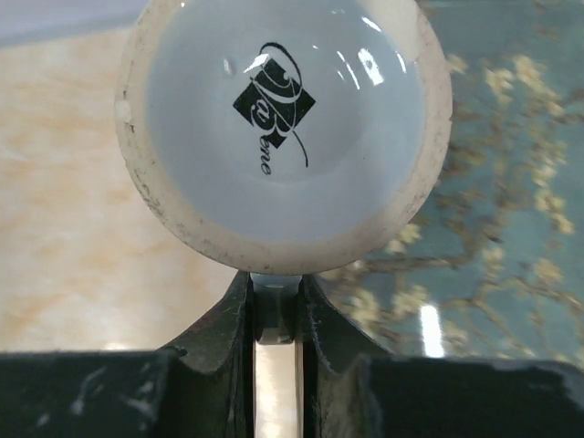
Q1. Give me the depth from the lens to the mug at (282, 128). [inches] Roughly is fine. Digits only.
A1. 3

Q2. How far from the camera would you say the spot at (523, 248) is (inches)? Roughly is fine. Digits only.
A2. 11

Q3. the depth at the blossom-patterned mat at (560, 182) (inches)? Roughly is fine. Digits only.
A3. 12

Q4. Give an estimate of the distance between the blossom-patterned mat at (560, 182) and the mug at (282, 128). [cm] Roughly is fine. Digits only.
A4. 29

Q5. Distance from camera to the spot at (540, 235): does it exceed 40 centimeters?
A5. no

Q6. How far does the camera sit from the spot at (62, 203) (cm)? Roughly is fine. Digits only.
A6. 34

